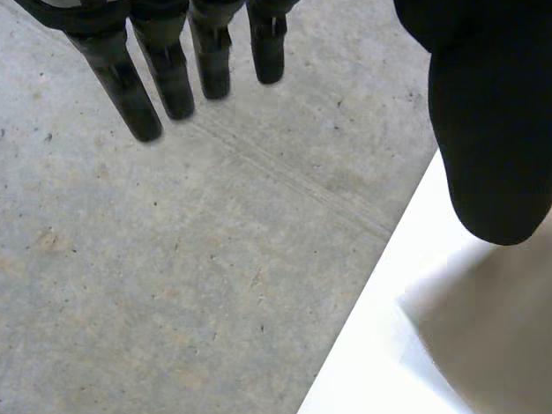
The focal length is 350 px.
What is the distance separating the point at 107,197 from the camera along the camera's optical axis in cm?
47.7

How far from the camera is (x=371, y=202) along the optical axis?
51.9 cm

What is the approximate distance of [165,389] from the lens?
1.501 feet

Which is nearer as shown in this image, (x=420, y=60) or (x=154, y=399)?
(x=154, y=399)

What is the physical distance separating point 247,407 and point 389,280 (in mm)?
259

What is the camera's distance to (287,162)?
51.1cm

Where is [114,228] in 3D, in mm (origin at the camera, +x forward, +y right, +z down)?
(473, -221, 30)

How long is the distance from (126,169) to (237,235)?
18.1 cm

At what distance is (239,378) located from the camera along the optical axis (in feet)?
1.541

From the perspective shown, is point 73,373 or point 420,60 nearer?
point 73,373

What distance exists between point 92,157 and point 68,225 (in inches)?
3.87

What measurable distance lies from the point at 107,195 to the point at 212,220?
0.484 feet

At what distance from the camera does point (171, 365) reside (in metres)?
0.462

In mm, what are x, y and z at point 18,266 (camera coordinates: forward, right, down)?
(454, -339, 79)

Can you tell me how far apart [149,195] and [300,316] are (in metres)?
0.271

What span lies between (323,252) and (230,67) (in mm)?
307

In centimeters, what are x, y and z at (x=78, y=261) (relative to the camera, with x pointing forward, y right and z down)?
(46.4, -26.6, 7.3)

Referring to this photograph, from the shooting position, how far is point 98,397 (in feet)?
1.469

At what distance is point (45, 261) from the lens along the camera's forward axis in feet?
1.505

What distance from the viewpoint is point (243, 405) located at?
466 mm
